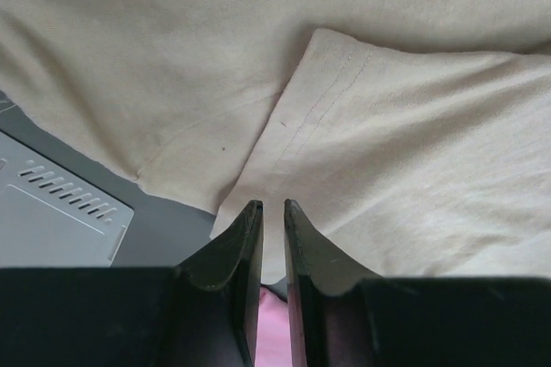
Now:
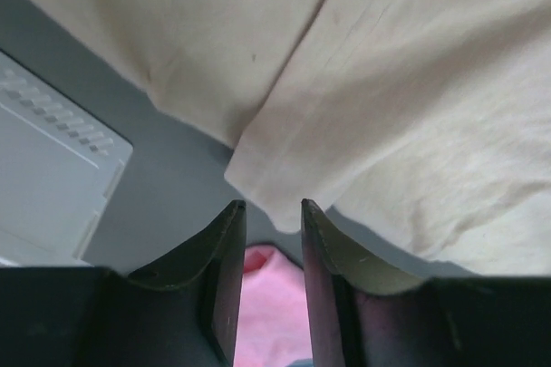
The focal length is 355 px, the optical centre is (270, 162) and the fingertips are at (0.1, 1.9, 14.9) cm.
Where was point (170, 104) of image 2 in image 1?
[158, 190]
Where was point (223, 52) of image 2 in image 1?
[197, 148]
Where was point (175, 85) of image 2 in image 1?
[160, 176]
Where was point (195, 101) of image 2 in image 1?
[178, 186]
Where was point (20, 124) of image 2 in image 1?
[38, 204]
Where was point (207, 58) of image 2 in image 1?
[184, 153]
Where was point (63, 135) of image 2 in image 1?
[73, 208]
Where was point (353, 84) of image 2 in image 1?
[307, 168]
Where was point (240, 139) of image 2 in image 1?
[220, 207]
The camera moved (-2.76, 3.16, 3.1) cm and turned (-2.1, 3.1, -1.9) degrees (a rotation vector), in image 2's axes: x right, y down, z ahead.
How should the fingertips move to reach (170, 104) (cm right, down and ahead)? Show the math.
Same point in image 1: (158, 190)
Lens distortion: small
With the camera's turn undone = (158, 190) rotated by (2.1, -3.1, 1.9) degrees = (136, 173)
Parallax in y = 173 - 104 = 69 px
Pixels from centre = 173 - 162 = 11 px
Depth = (focal length * move down - pixels from centre * move ahead) / parallax = (355 * 3.16 - 11 * 3.1) / 69 = (1121.8 - 34.1) / 69 = 1087.7 / 69 = 15.8 cm
Right of the camera = (x - centre x) * depth / focal length = (170 - 270) * 15.8 / 355 = -4.5 cm
Down from the camera = (y - centre y) * depth / focal length = (104 - 162) * 15.8 / 355 = -2.6 cm
From the fingertips = (right, down, depth) - fingertips = (-4.5, -2.6, 15.8) - (0.1, 1.9, 14.9) = (-4.6, -4.5, 0.9) cm
Would closing now pinch that exact spot? no
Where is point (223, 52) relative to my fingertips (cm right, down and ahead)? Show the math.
Same point in image 1: (197, 148)
Lens distortion: small
With the camera's turn undone = (197, 148) rotated by (2.1, -3.1, 1.9) degrees = (177, 132)
Parallax in y = 132 - 52 = 80 px
Pixels from centre = 132 - 162 = -30 px
Depth = (focal length * move down - pixels from centre * move ahead) / parallax = (355 * 3.16 - (-30) * 3.1) / 80 = (1121.8 - (-93)) / 80 = 1214.8 / 80 = 15.2 cm
Right of the camera = (x - centre x) * depth / focal length = (223 - 270) * 15.2 / 355 = -2.0 cm
Down from the camera = (y - centre y) * depth / focal length = (52 - 162) * 15.2 / 355 = -4.7 cm
From the fingertips = (right, down, depth) - fingertips = (-2.0, -4.7, 15.2) - (0.1, 1.9, 14.9) = (-2.1, -6.6, 0.3) cm
Would closing now pinch that exact spot? no
